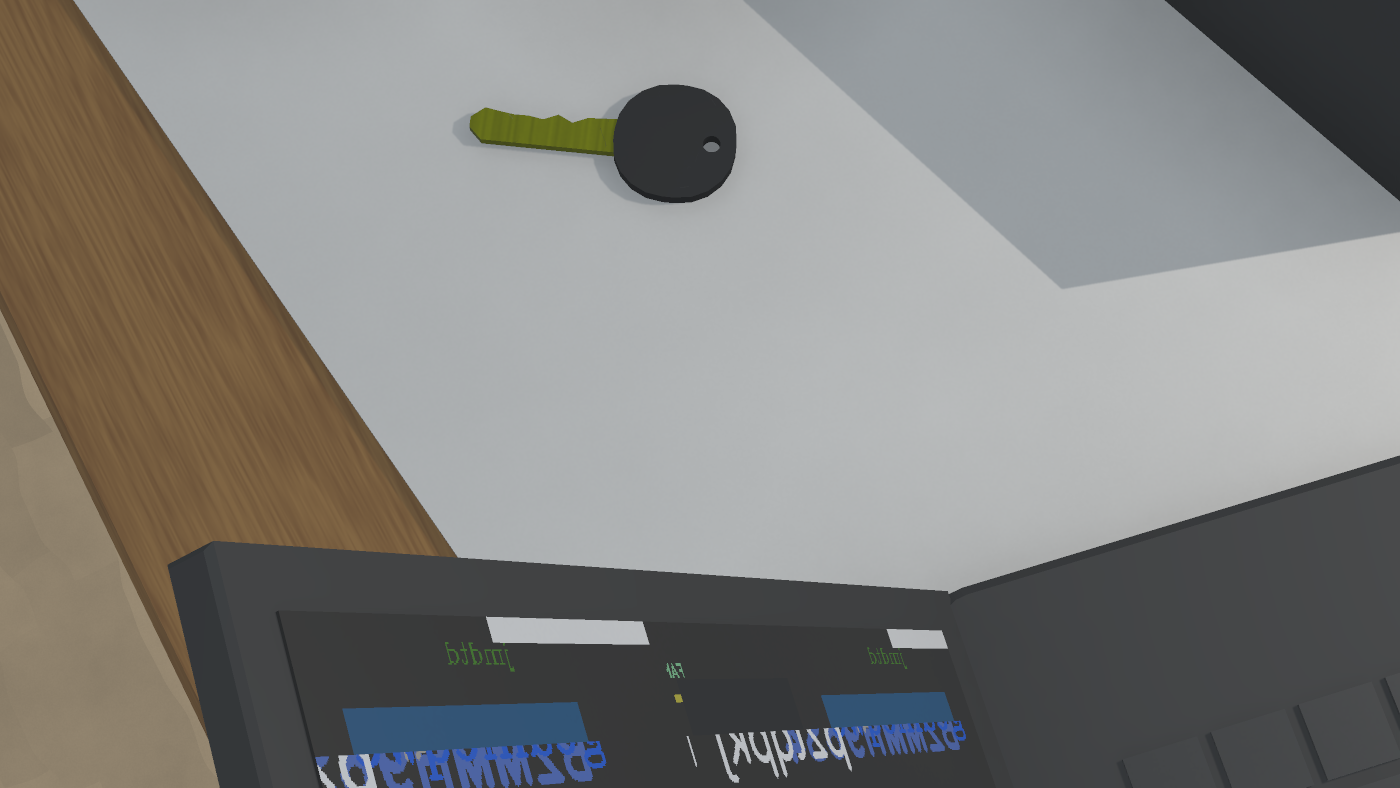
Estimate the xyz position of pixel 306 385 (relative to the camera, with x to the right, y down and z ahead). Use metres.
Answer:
(-0.086, -0.002, 0.469)

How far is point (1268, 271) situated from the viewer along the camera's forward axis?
1.562 ft

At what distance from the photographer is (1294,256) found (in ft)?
1.56

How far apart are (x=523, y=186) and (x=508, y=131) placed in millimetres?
13

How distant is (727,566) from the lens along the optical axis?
1.492 ft

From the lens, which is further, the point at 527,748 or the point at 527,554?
the point at 527,554

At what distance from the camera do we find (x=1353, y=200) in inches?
18.95

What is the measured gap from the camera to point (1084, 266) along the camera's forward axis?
0.48 metres

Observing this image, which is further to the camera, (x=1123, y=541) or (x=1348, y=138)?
(x=1348, y=138)

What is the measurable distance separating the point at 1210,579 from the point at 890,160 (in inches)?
4.65

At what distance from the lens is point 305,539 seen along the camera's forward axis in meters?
0.46

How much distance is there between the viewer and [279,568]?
26.8 centimetres

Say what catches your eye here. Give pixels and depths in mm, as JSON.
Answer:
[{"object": "key", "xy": [637, 140], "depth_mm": 481}]

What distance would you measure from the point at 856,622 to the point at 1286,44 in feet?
0.56

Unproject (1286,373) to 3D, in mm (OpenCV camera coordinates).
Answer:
(129, -4, 469)

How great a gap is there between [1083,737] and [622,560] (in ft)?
0.34

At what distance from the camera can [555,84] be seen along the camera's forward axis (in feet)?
1.60

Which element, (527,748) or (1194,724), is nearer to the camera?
(527,748)
